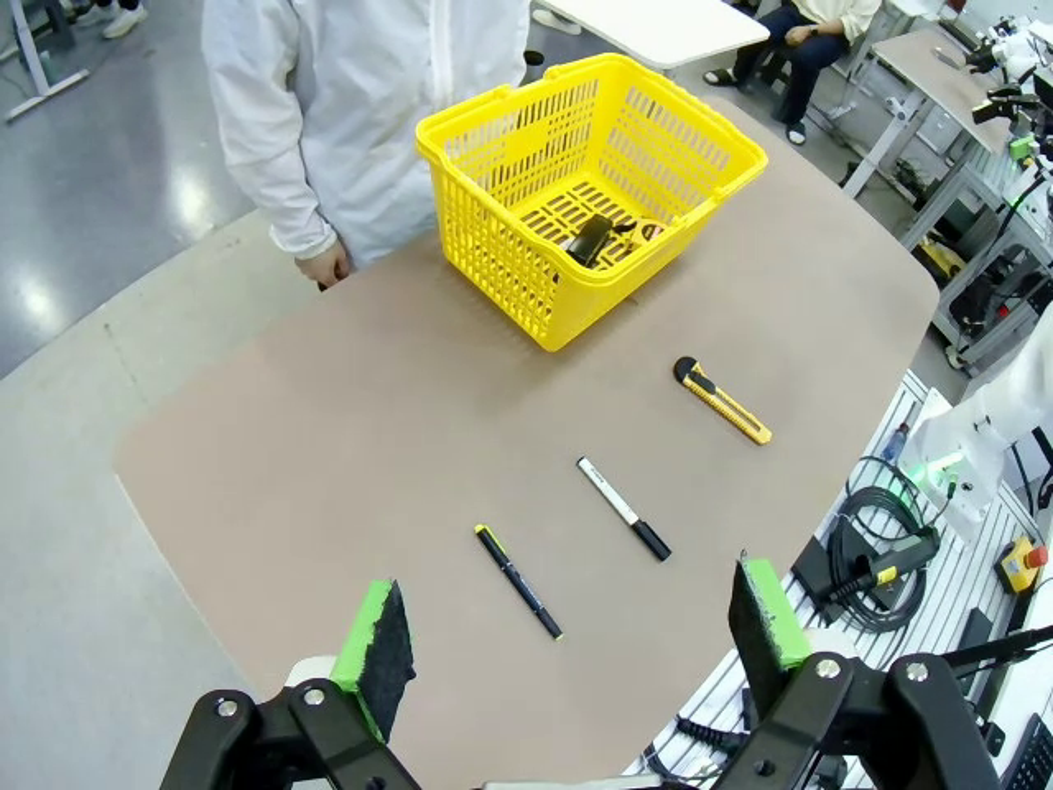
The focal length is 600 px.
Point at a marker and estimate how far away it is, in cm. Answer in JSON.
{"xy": [637, 525], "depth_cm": 59.4}
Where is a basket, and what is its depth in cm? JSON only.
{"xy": [604, 139], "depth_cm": 77.0}
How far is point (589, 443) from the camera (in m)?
0.634
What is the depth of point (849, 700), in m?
0.085
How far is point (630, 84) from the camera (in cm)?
69.5
